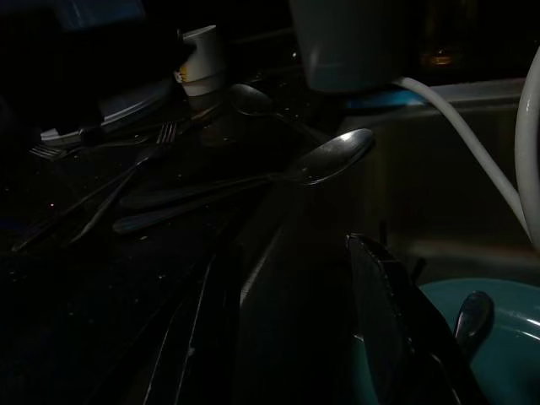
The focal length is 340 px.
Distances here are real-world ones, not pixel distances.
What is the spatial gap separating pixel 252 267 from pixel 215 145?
152mm

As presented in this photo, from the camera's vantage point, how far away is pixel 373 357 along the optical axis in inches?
3.27

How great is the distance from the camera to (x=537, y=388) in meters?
0.226

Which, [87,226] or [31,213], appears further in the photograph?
[31,213]

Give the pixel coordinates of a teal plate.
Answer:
[498,353]

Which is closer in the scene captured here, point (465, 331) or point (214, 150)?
point (465, 331)

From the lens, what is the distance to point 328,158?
0.806 feet

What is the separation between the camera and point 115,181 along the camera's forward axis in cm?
31.5

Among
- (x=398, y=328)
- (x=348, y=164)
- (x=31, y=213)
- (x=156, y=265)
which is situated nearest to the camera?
(x=398, y=328)

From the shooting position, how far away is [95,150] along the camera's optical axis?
415mm

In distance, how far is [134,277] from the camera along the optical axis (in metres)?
0.198

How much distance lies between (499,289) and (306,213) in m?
0.168

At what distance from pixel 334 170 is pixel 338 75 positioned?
155 mm

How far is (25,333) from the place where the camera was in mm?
181

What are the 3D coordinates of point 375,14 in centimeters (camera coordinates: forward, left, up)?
(31.2, -9.7, 16.9)

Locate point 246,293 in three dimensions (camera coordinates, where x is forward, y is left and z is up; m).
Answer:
(0.206, 0.015, -0.059)

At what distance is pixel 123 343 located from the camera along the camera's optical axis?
0.160 meters

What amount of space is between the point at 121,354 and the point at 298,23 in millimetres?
332
